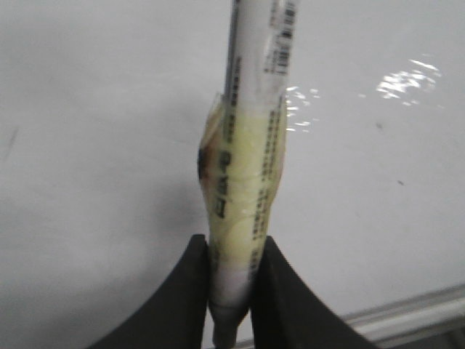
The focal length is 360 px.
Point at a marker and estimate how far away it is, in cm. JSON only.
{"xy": [241, 153], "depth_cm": 8.6}
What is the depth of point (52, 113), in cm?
15.8
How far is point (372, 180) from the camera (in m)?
0.196
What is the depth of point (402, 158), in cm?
19.7
